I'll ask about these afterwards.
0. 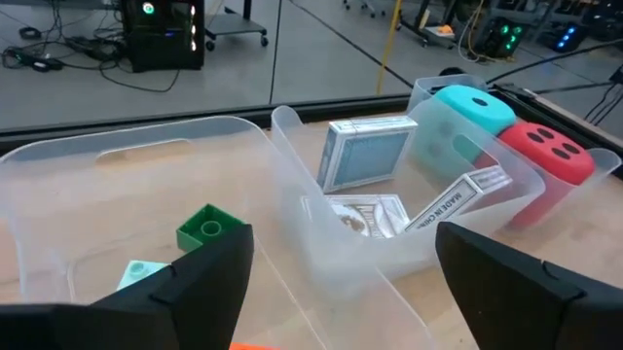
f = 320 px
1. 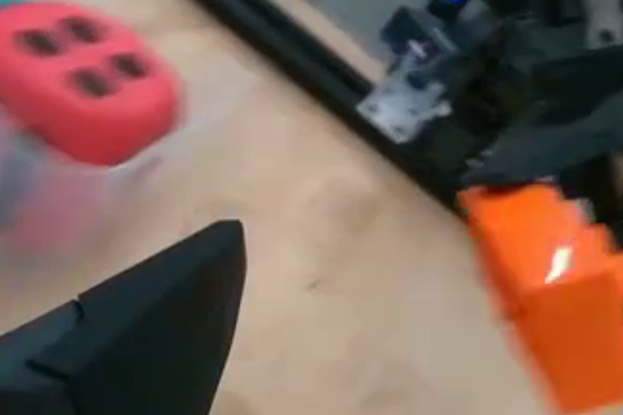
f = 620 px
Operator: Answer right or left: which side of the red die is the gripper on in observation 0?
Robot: Left
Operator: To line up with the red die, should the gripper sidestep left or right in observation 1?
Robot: Left
